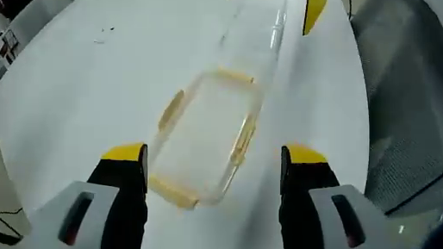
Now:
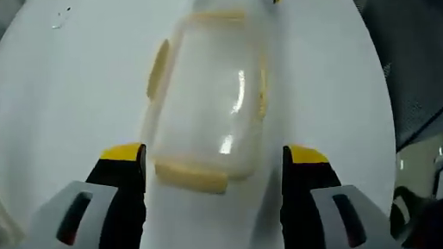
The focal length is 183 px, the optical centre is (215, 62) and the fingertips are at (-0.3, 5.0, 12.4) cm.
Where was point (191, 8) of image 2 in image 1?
[217, 57]
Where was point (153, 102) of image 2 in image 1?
[161, 133]
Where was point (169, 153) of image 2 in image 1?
[162, 173]
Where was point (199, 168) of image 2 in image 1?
[179, 188]
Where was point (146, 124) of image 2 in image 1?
[152, 147]
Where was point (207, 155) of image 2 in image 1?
[189, 181]
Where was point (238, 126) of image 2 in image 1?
[219, 165]
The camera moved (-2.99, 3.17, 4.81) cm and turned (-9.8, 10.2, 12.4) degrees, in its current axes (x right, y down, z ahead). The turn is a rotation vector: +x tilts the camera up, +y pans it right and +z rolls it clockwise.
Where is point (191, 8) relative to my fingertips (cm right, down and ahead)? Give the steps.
In image 1: (217, 57)
Lens distortion: too large to triangulate
Depth ≈ 25.0 cm
Right of the camera ≈ -3.3 cm
Down from the camera ≈ -7.7 cm
Offset = (right, down, depth) - fingertips = (-3.3, -7.7, 25.0) - (-0.3, 5.0, 12.4) = (-3.0, -12.7, 12.6) cm
Would the fingertips close on that exact spot? no
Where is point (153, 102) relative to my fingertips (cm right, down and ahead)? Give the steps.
In image 1: (161, 133)
Lens distortion: too large to triangulate
Depth ≈ 18.0 cm
Right of the camera ≈ -6.4 cm
Down from the camera ≈ 4.2 cm
Offset = (right, down, depth) - fingertips = (-6.4, 4.2, 18.0) - (-0.3, 5.0, 12.4) = (-6.1, -0.8, 5.6) cm
Would the fingertips close on that exact spot? no
